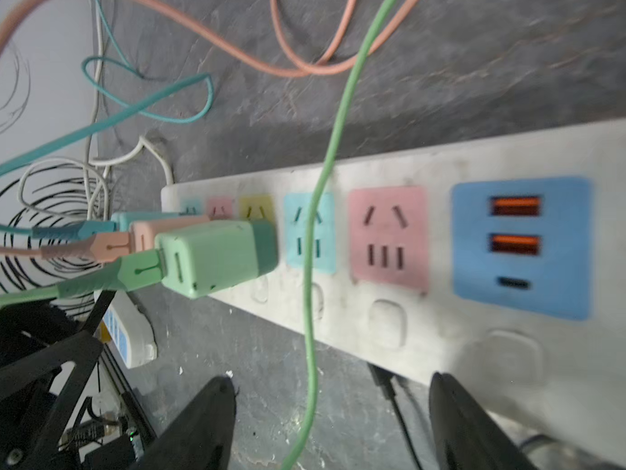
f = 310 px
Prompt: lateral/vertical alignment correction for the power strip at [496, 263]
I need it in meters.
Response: right: 0.047 / up: 0.037

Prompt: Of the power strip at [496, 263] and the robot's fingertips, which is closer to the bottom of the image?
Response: the robot's fingertips

